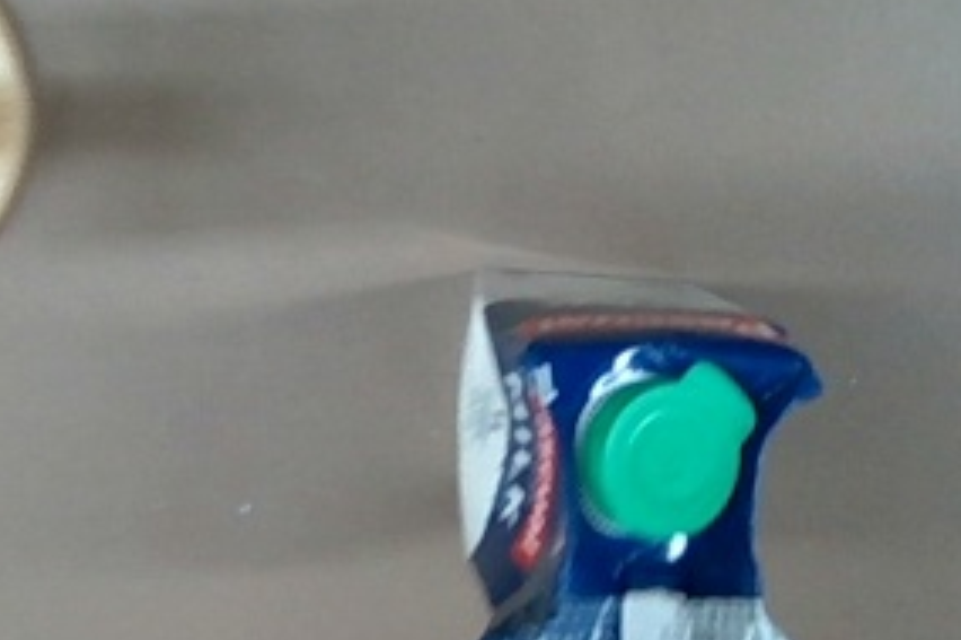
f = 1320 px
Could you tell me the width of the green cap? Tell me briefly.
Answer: Looks like 36 mm.
